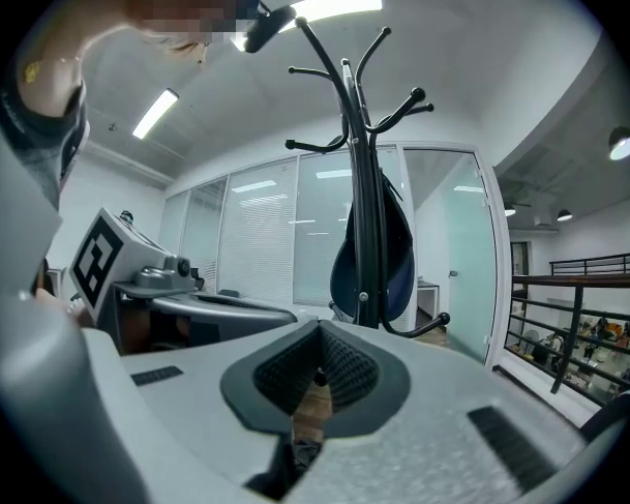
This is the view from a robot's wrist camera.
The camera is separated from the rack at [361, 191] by 224 mm.
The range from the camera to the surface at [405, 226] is 248 mm.
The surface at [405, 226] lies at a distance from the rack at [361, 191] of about 102 mm.
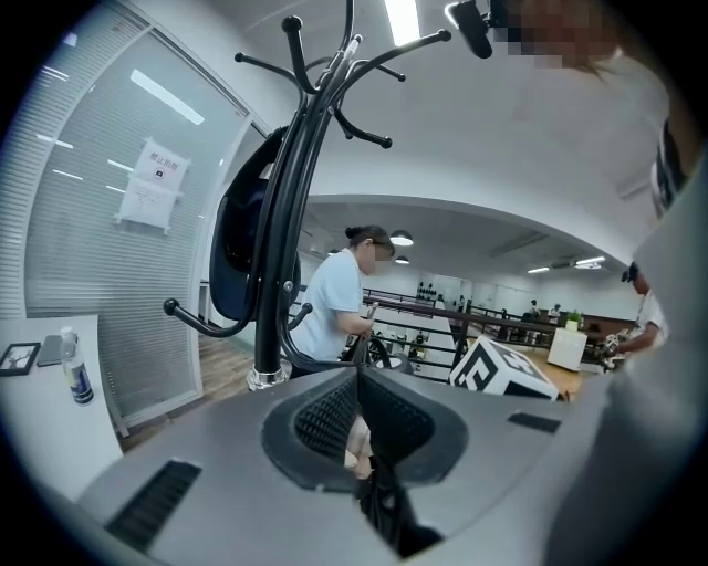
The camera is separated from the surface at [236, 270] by 193 mm.
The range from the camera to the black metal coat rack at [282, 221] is 172 mm.
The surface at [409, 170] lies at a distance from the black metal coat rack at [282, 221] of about 2026 mm.
